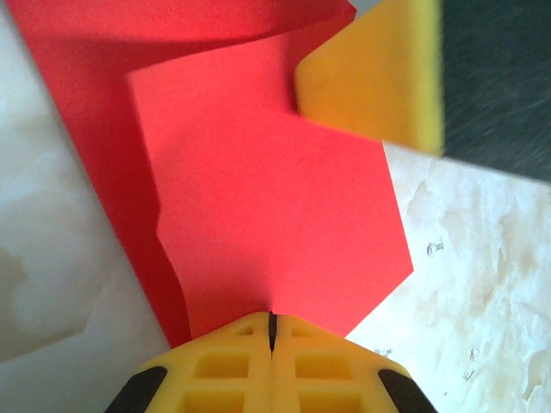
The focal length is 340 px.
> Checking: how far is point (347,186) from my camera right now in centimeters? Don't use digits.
Twelve centimetres.
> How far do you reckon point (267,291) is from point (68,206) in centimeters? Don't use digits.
Five centimetres.
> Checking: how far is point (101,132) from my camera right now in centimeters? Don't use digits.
Seven centimetres.
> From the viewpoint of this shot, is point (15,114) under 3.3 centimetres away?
No.
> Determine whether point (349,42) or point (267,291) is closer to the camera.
Point (349,42).
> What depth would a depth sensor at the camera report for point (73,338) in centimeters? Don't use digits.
Seven centimetres.
